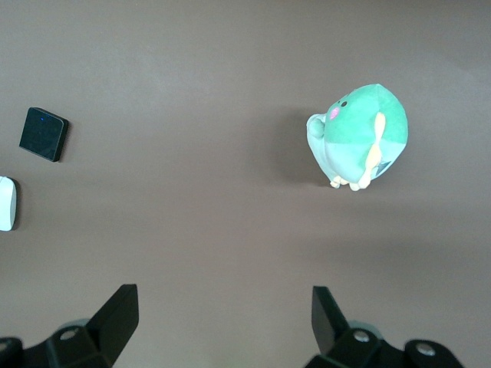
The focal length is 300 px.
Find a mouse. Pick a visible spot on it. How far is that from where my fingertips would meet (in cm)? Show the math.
Where the fingertips would meet: at (227, 293), depth ≈ 16.4 cm
Mouse: at (6, 203), depth ≈ 57.0 cm
Forward = object depth − fingertip depth = 57.0 − 16.4 = 40.6 cm
Right of the fingertips ≈ -45.6 cm
Down from the fingertips ≈ -2.4 cm
Distance = √(forward² + right² + down²) = √(40.6² + (-45.6)² + (-2.4)²) = 61.1 cm
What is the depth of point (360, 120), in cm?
35.9
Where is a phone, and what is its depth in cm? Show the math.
Pixel: (44, 133)
Edge pixels: (37, 155), (50, 112)
Span in the image = √((50 − 37)² + (155 − 112)²) = 45 px
Real span ≈ 8.6 cm
Distance from the camera = focal length × real span / span in the image = 300 × 8.6 / 45 = 57.3 cm
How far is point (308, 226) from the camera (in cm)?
56.0
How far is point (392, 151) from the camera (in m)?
0.36
